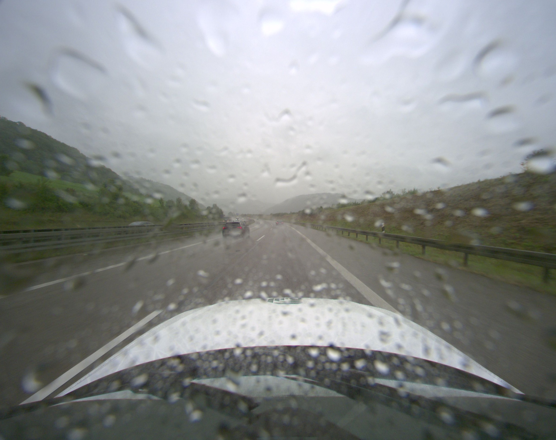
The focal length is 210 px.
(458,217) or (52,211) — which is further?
(52,211)

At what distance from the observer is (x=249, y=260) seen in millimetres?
8047

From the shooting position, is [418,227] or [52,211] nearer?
[418,227]

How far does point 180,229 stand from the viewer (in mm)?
21456

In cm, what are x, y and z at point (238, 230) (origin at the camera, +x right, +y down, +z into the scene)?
(-339, 87, 1613)

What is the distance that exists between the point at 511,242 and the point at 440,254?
9.51 ft

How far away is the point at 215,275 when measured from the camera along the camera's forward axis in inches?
234

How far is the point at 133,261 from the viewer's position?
844 cm

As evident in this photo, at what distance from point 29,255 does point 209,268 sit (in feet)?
26.1

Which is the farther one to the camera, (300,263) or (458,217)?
(458,217)

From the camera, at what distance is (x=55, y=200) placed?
3282cm

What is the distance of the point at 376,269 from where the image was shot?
6.15 meters

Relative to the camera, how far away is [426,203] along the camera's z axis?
20285 millimetres

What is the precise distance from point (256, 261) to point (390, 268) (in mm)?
4570

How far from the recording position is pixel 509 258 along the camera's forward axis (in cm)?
527

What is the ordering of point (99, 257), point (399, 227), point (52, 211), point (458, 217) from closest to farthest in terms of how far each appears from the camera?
point (99, 257) → point (458, 217) → point (399, 227) → point (52, 211)

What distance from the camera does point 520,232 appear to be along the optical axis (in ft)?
30.1

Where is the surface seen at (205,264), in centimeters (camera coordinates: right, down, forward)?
(-271, 159, 741)

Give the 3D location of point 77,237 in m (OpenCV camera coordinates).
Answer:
(-11.83, 1.07, 12.06)

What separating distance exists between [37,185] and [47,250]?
34.2 meters

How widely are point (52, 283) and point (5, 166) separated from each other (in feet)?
150

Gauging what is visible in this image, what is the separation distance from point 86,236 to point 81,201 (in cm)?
3731

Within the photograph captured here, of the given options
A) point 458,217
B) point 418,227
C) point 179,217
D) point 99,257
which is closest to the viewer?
point 99,257
